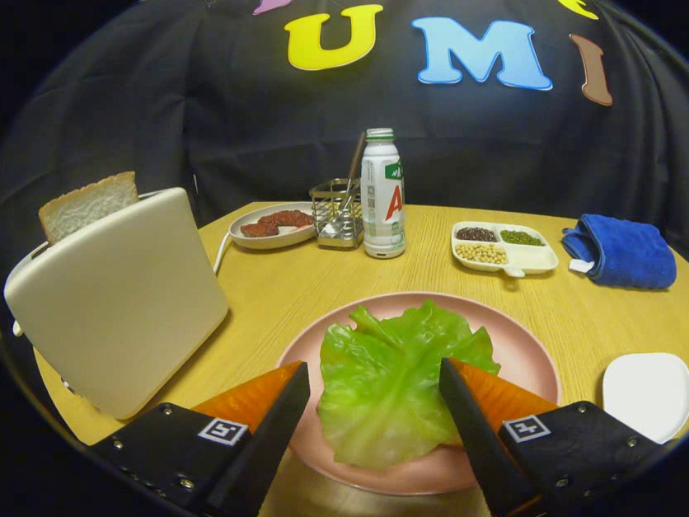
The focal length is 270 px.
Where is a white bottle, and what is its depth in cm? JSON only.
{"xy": [382, 198], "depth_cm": 35.4}
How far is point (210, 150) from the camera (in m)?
0.782
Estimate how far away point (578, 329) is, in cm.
22.4
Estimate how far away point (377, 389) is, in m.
0.142
